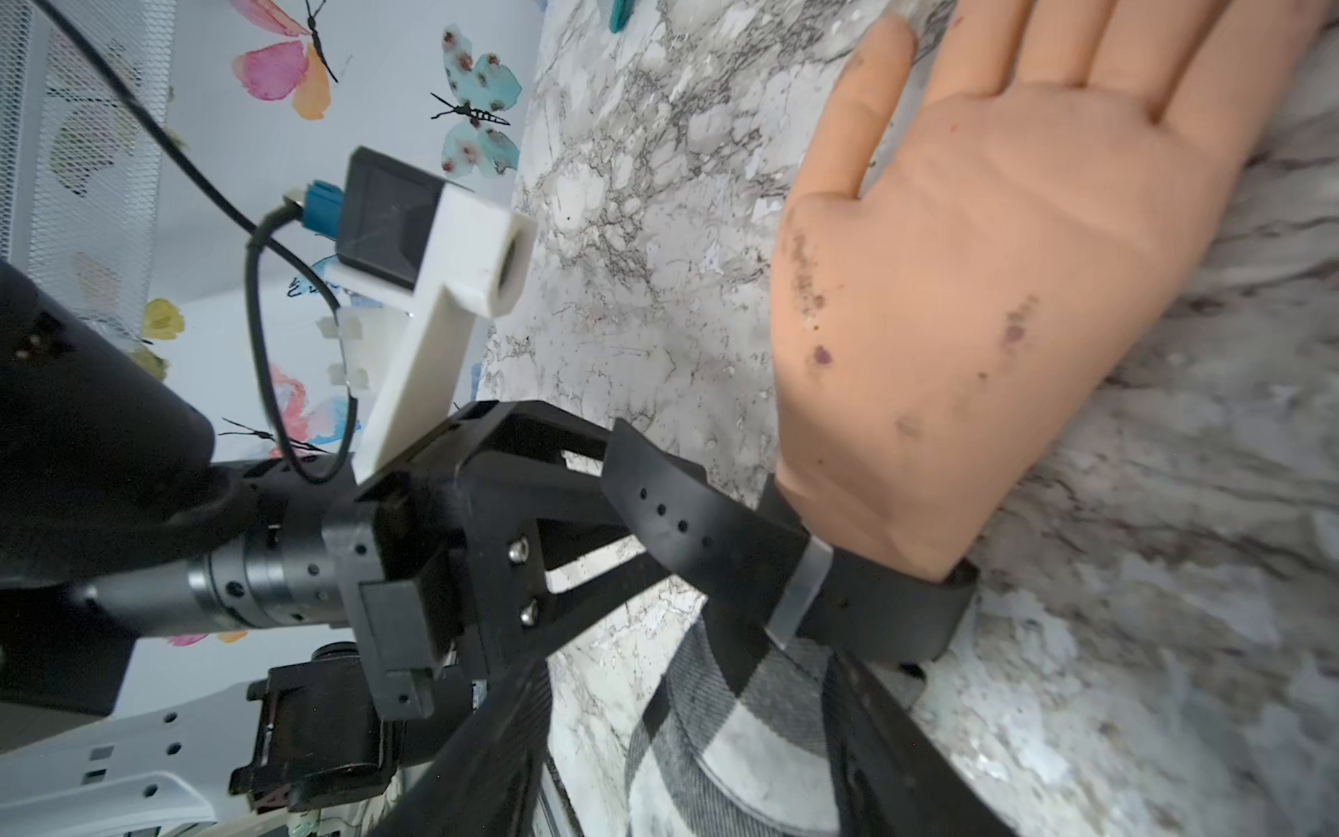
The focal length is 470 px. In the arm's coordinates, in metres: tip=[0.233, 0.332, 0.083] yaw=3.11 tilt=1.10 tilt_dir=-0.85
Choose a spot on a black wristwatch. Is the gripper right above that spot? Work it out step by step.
Black wristwatch: at (811, 591)
Going straight down, the gripper lands at: (884, 639)
Gap right in the picture ≈ 0.015 m, ignoring height (the point only appears left of the landing spot because of the viewpoint)
Gap up in the picture ≈ 0.016 m
Picture right, in the arm's axes = (cos(yaw), sin(yaw)) = (cos(3.11), sin(3.11)) = (-1.000, 0.032)
Picture up, in the arm's axes = (-sin(yaw), cos(yaw)) = (-0.032, -1.000)
Move = gap right · picture right + gap up · picture up = 0.015 · (-1.000, 0.032) + 0.016 · (-0.032, -1.000) = (-0.016, -0.016) m
Goal = tip + move = (0.233, 0.332) + (-0.016, -0.016) = (0.217, 0.316) m
Distance to move = √((-0.016)² + (-0.016)²) = 0.023 m
Lined up (within 0.02 m)? 0.023 ≥ 0.02, so no
